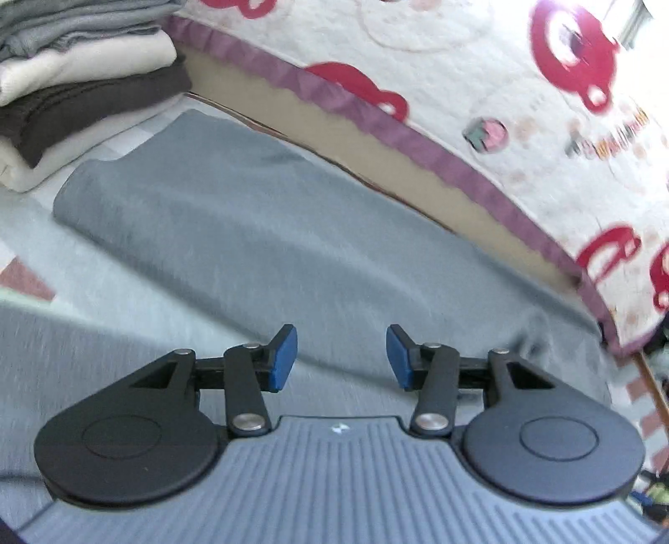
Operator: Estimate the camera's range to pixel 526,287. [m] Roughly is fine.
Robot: 0.52 meters
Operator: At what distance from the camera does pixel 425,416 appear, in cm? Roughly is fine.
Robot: 6 centimeters
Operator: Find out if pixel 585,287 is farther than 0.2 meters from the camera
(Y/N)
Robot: Y
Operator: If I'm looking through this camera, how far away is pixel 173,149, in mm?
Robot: 383 millimeters
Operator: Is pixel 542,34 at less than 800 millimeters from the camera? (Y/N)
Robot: Y
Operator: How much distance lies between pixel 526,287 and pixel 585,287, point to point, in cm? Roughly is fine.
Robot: 26 centimeters
